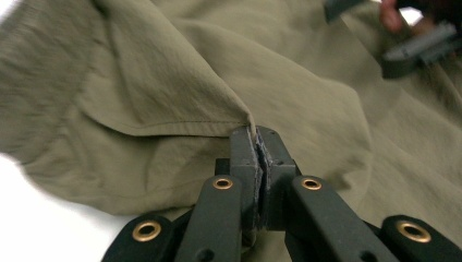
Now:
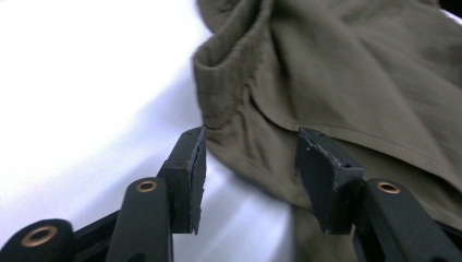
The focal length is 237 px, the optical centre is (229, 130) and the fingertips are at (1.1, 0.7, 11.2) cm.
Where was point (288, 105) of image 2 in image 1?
[132, 110]
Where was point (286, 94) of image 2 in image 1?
[130, 98]
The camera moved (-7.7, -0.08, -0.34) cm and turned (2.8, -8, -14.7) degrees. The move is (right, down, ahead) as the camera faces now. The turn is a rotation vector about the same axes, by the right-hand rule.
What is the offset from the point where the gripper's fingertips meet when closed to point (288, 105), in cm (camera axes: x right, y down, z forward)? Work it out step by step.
In image 1: (132, 110)
Lens distortion: small
Without the rotation = (132, 110) rotated by (-2.8, 8, 14.7) degrees = (175, 103)
Shift in x = 175 - 288 = -113 px
Pixels from centre = 175 - 229 = -54 px
Depth = (focal length * move right - pixels from centre * move ahead) / shift = (237 * (-7.7) - (-54) * (-0.34)) / (-113) = (-1824.9 - 18.36) / (-113) = -1843.26 / (-113) = 16.3 cm
Right of the camera = (x - centre x) * depth / focal length = (288 - 229) * 16.3 / 237 = 4.1 cm
Down from the camera = (y - centre y) * depth / focal length = (105 - 130) * 16.3 / 237 = -1.7 cm
Offset = (right, down, depth) - fingertips = (4.1, -1.7, 16.3) - (1.1, 0.7, 11.2) = (3.0, -2.4, 5.1) cm
Would closing now pinch that exact spot? no
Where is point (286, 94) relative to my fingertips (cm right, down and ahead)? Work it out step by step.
In image 1: (130, 98)
Lens distortion: small
Without the rotation = (130, 98) rotated by (-2.8, 8, 14.7) degrees = (176, 92)
Shift in x = 176 - 286 = -110 px
Pixels from centre = 176 - 229 = -53 px
Depth = (focal length * move right - pixels from centre * move ahead) / shift = (237 * (-7.7) - (-53) * (-0.34)) / (-110) = (-1824.9 - 18.02) / (-110) = -1842.92 / (-110) = 16.8 cm
Right of the camera = (x - centre x) * depth / focal length = (286 - 229) * 16.8 / 237 = 4.0 cm
Down from the camera = (y - centre y) * depth / focal length = (94 - 130) * 16.8 / 237 = -2.6 cm
Offset = (right, down, depth) - fingertips = (4.0, -2.6, 16.8) - (1.1, 0.7, 11.2) = (2.9, -3.3, 5.6) cm
Would closing now pinch that exact spot? no
